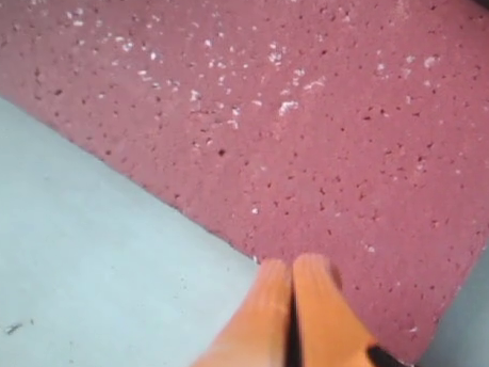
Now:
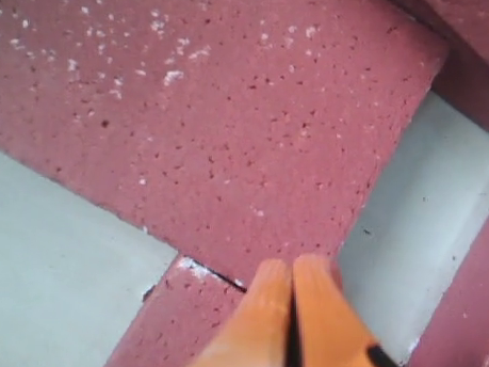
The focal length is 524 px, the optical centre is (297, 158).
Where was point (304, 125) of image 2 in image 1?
[420, 158]
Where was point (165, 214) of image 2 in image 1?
[274, 245]
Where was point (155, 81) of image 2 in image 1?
[270, 111]
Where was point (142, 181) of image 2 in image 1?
[254, 211]
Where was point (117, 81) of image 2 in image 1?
[235, 111]
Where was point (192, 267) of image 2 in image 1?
hidden
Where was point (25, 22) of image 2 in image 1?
[153, 55]
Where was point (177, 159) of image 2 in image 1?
[288, 189]
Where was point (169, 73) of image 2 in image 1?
[285, 103]
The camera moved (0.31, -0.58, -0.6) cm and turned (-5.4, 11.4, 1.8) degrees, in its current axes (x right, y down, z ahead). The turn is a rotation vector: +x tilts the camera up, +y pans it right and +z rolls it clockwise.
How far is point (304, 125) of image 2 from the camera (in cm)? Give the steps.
Same point in image 1: (420, 158)
Lens distortion: small
With the camera's turn undone = (420, 158) rotated by (5.4, -11.4, -1.8) degrees = (313, 107)
Disparity in y = 107 − 125 = -18 px
Pixels from centre = 107 − 158 = -51 px
Depth = (focal length × move down − pixels from centre × move ahead) / disparity = (524 × (-0.58) − (-51) × (-0.6)) / (-18) = (-303.92 − 30.6) / (-18) = -334.52 / (-18) = 18.6 cm
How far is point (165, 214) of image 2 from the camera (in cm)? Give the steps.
Same point in image 1: (274, 245)
Lens distortion: small
With the camera's turn undone = (274, 245) rotated by (5.4, -11.4, -1.8) degrees = (170, 199)
Disparity in y = 199 − 214 = -15 px
Pixels from centre = 199 − 158 = 41 px
Depth = (focal length × move down − pixels from centre × move ahead) / disparity = (524 × (-0.58) − 41 × (-0.6)) / (-15) = (-303.92 − (-24.6)) / (-15) = -279.32 / (-15) = 18.6 cm
